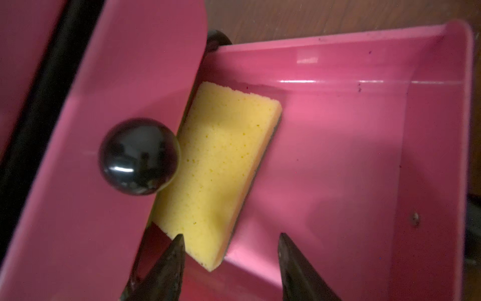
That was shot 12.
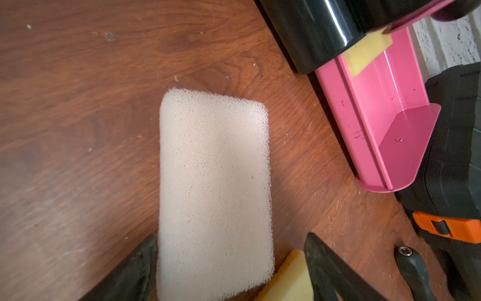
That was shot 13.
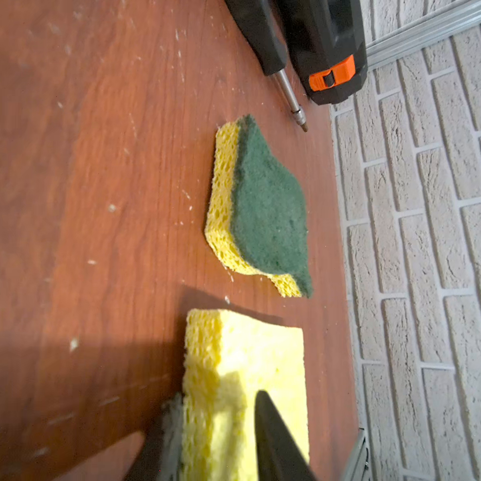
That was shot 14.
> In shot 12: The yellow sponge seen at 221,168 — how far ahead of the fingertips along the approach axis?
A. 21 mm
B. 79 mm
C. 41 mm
C
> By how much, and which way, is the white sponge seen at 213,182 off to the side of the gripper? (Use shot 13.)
12 mm to the left
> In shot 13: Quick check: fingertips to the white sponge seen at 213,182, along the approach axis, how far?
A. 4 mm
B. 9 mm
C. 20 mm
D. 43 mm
C
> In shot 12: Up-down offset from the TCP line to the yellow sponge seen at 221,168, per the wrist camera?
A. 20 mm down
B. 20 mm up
B
